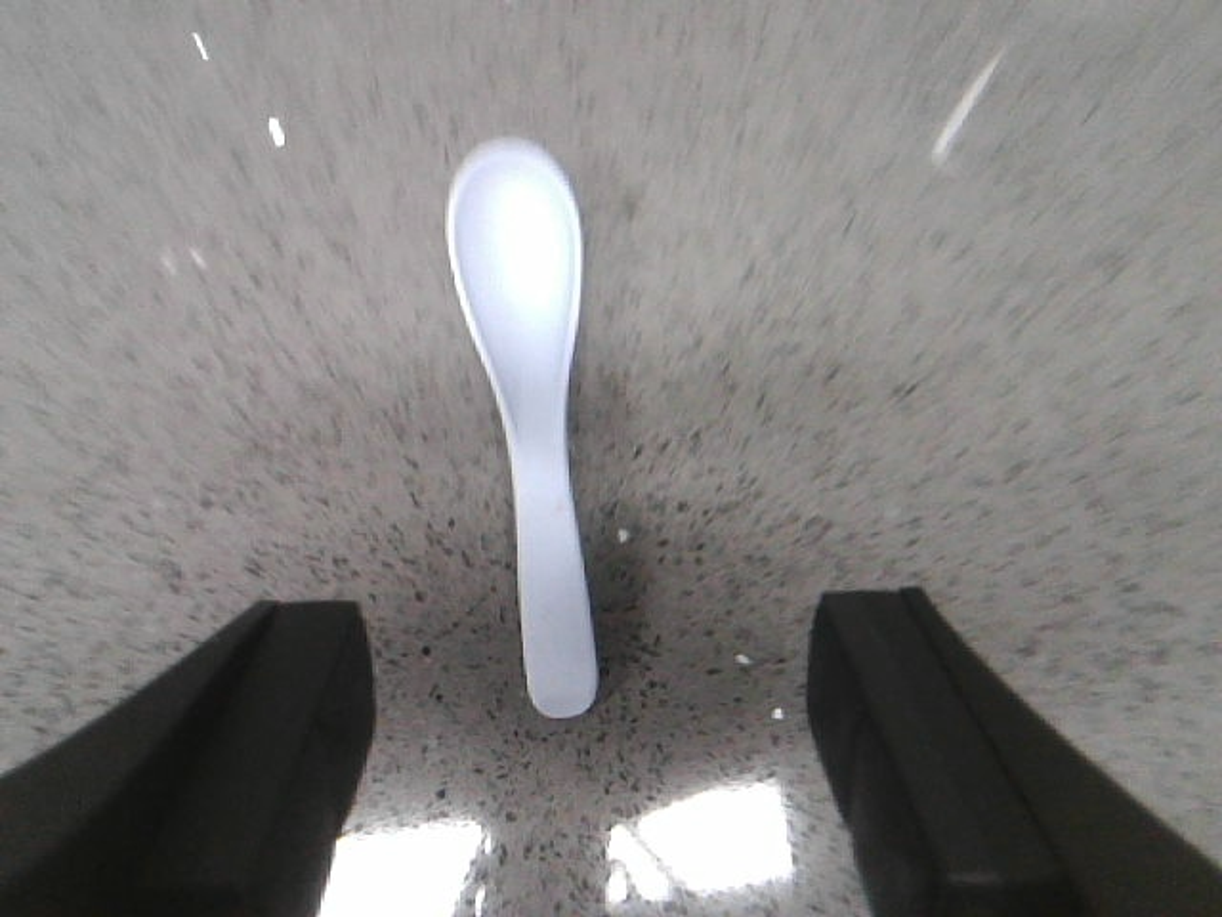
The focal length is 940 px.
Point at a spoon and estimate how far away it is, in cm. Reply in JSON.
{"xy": [510, 214], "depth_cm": 27.1}
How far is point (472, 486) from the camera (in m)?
0.27
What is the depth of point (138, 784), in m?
0.07
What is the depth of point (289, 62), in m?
0.30
